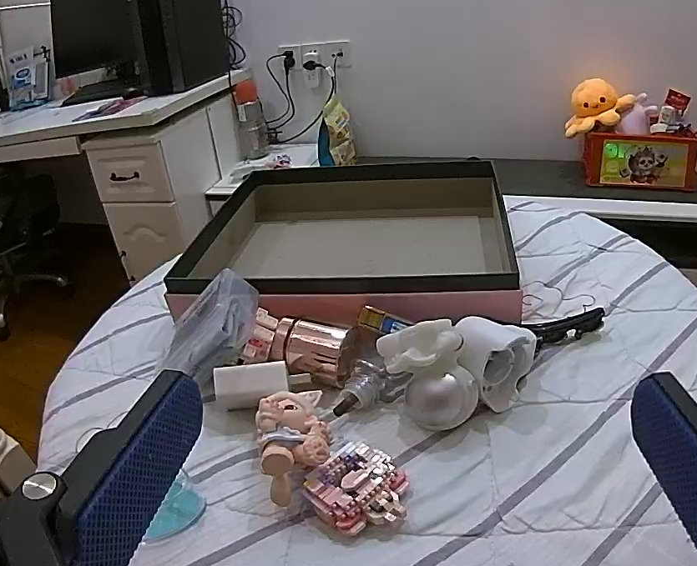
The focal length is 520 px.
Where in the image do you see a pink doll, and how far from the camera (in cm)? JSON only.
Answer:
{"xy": [294, 430], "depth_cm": 28.5}

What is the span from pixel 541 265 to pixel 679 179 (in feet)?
3.489

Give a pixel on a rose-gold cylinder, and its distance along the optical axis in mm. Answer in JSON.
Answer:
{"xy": [310, 338], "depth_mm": 352}

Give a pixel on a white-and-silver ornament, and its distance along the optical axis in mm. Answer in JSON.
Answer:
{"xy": [457, 369], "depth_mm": 305}

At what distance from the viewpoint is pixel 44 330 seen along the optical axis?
5.669 feet

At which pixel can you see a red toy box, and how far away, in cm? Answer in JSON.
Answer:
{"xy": [639, 159], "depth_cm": 119.6}

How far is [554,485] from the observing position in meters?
0.259

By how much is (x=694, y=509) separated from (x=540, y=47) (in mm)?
1516

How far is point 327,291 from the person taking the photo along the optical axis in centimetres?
37.6

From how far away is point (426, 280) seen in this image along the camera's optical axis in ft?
1.175

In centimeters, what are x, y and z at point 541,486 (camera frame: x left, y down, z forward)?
(-10.5, 11.8, 26.1)

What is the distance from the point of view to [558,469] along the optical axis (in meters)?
0.268

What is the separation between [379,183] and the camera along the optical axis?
56.5 cm

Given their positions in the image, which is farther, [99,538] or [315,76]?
[315,76]

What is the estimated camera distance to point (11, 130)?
4.972ft

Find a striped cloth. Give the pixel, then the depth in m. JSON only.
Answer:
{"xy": [507, 559], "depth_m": 0.227}

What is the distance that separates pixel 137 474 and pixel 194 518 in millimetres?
219

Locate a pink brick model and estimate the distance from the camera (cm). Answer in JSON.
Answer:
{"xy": [353, 484], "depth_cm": 26.1}

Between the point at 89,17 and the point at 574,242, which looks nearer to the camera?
the point at 574,242

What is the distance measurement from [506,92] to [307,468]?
140.8 cm

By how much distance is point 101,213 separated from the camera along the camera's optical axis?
2238 mm

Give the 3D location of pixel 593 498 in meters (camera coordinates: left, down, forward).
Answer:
(-0.130, 0.123, 0.244)

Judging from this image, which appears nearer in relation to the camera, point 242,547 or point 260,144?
point 242,547
